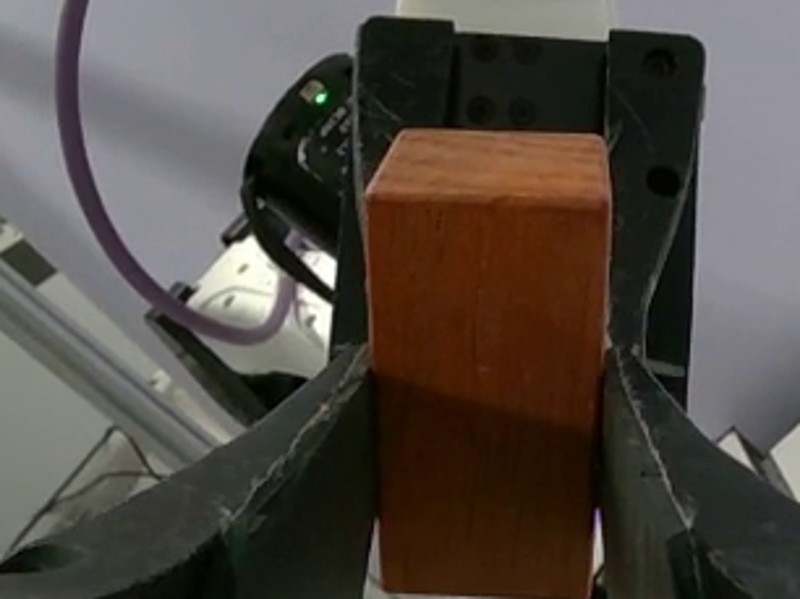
Can u tell how long the brown block is
In cm, please. Leave out the unit. -> 6.8
Looking at the picture, what's the actual width of the brown block? In cm, please. Leave out the unit. -> 3.1
Can you tell how far the brown block is from the camera? In cm, please. Leave out the unit. -> 13.5
